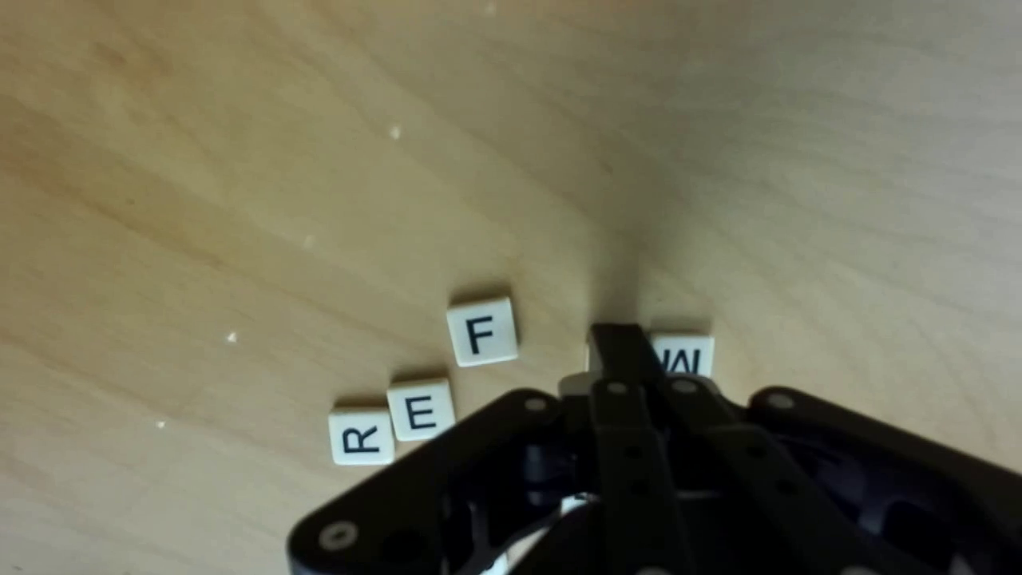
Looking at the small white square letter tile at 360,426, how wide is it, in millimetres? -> 20 mm
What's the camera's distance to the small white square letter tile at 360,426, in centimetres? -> 18.2 cm
